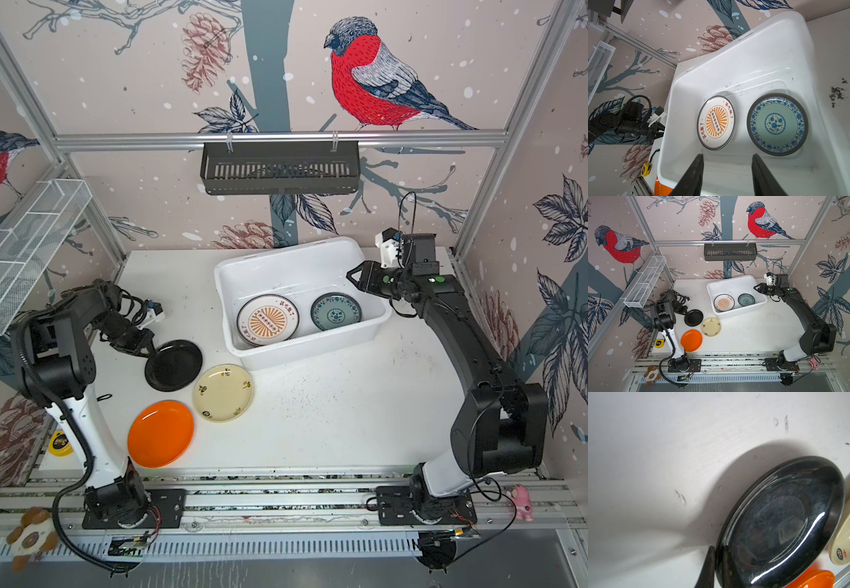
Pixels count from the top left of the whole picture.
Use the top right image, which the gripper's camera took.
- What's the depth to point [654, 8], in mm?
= 452
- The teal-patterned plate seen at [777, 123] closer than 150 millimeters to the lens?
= No.
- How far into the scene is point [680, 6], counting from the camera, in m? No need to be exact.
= 0.41
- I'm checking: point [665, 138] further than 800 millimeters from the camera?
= No.
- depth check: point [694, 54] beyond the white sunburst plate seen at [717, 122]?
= Yes.
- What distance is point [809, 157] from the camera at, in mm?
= 228
